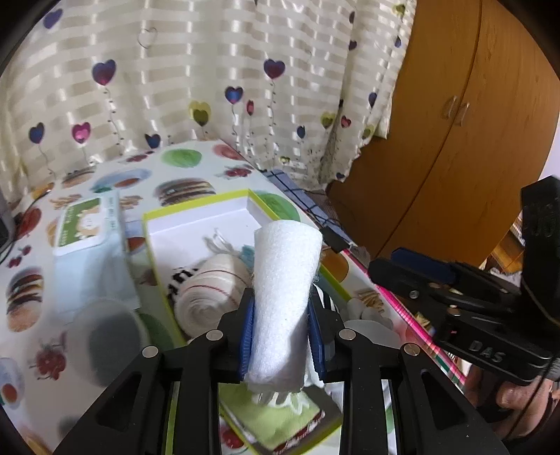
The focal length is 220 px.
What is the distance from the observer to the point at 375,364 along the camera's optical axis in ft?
0.194

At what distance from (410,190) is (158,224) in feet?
2.812

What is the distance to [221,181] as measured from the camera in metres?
0.359

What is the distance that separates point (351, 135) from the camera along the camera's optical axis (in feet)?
2.410

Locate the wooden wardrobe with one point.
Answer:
(455, 140)

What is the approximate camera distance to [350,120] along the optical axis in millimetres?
696

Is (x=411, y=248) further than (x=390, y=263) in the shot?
Yes

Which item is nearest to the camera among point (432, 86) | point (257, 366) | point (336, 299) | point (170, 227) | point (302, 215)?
point (257, 366)

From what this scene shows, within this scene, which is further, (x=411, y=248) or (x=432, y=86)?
(x=411, y=248)

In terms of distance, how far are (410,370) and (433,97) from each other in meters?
0.893

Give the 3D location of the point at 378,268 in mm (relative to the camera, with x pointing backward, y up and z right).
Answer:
(-132, -21, 66)

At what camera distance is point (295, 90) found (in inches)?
21.64

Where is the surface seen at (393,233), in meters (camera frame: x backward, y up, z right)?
(-0.861, 0.017, 0.503)

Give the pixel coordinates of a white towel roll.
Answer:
(285, 280)

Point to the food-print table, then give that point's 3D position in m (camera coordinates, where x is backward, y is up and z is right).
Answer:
(182,161), at (-0.387, 0.154, -0.196)

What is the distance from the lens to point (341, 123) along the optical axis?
2.379 feet

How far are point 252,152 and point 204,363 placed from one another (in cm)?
66.5

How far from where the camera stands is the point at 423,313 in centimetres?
9.6

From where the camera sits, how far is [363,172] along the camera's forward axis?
0.866 meters

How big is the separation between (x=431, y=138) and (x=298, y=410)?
879 mm
